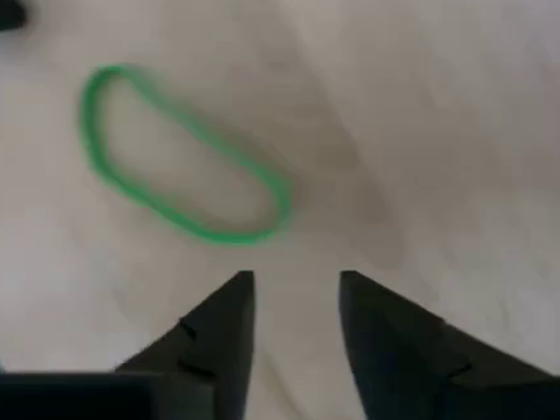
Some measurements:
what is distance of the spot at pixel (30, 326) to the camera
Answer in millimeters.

175 millimeters

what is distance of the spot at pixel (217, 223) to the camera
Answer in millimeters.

137 millimeters

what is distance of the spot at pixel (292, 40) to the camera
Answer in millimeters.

112 millimeters

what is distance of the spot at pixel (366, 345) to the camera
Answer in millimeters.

86 millimeters

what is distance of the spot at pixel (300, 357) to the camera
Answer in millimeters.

148 millimeters

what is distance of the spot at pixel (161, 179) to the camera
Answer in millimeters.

136 millimeters

